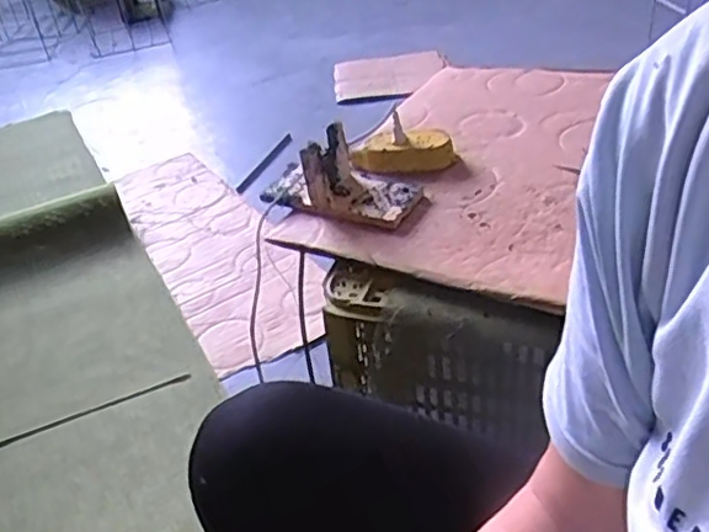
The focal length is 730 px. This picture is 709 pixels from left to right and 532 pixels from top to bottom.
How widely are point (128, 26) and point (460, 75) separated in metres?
1.72

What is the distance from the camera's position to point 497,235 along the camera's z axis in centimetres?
82.9

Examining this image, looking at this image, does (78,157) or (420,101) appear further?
(78,157)

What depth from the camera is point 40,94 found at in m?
2.17

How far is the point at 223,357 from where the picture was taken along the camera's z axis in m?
1.19

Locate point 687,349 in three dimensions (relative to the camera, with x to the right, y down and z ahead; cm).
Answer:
(12.7, 3.2, 27.8)

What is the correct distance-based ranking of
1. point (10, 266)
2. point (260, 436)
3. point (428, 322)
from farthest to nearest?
point (10, 266)
point (428, 322)
point (260, 436)

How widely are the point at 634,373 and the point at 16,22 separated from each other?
2.74m

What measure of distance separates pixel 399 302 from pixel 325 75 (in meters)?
1.51

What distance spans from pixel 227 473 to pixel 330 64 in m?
1.89

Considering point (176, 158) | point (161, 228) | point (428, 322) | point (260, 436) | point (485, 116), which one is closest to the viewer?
point (260, 436)

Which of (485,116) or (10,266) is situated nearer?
(485,116)

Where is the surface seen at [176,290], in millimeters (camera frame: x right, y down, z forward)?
(-331, 45, 1359)

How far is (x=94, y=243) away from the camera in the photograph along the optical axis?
4.708ft

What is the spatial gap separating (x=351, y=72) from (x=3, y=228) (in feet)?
3.44

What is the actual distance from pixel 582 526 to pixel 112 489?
2.447ft

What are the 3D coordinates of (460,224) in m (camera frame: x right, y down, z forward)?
(0.125, -0.048, 0.856)

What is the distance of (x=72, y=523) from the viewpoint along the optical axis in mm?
957

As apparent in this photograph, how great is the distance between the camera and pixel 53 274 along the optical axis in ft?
4.49

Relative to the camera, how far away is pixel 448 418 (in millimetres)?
849

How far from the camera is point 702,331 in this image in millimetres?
267

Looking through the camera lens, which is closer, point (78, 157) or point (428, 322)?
point (428, 322)

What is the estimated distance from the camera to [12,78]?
2320 mm
